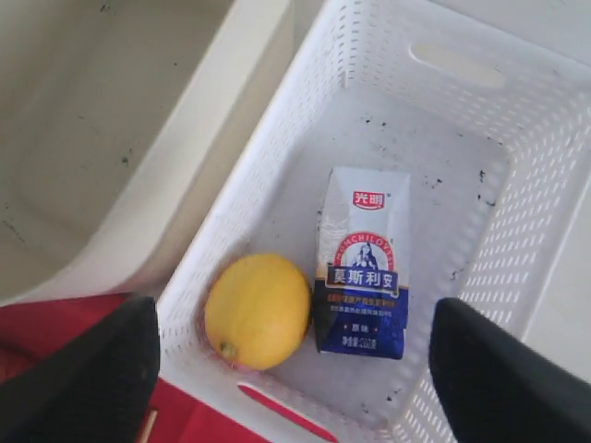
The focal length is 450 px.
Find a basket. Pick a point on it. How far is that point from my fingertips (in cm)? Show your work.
Where the fingertips would meet: pixel (299, 330), depth ≈ 12.0 cm
Basket: pixel (403, 85), depth ≈ 28.8 cm
Ahead = object depth - fingertip depth = 28.8 - 12.0 = 16.8 cm
Right of the fingertips ≈ 6.7 cm
Down from the fingertips ≈ -10.8 cm
Straight-line distance = √(ahead² + right² + down²) = √(16.8² + 6.7² + (-10.8)²) = 21.1 cm
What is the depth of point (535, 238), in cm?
21.6
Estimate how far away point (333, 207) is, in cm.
25.2
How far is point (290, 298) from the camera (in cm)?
23.4
